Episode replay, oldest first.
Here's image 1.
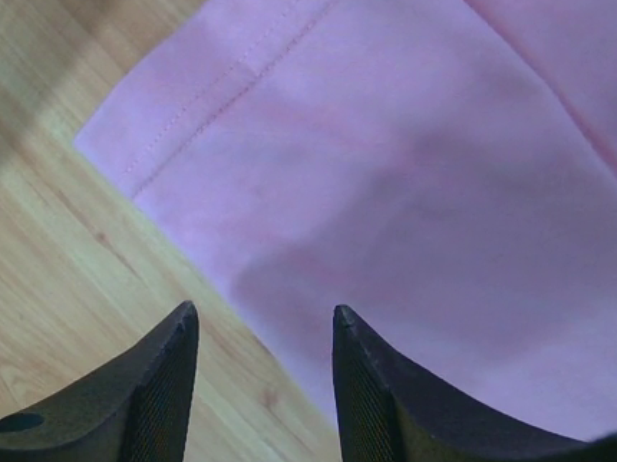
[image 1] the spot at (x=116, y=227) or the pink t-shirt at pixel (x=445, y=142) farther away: The spot at (x=116, y=227)
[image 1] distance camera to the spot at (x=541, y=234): 142 mm
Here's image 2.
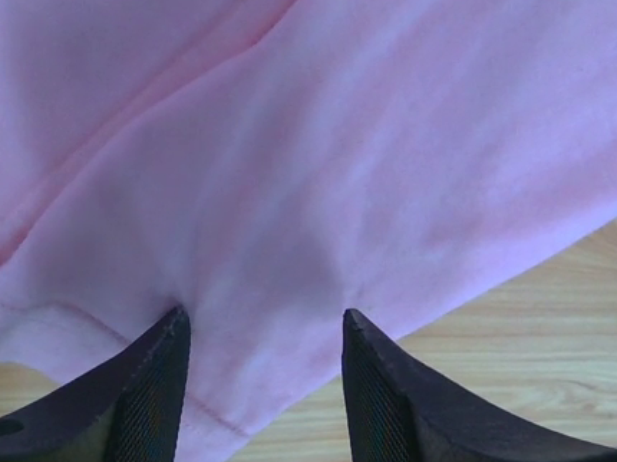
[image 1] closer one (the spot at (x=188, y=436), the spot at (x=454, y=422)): The spot at (x=454, y=422)
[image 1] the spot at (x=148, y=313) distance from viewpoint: 184 mm
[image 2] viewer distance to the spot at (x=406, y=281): 155 mm
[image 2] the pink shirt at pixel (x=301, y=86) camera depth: 117 mm
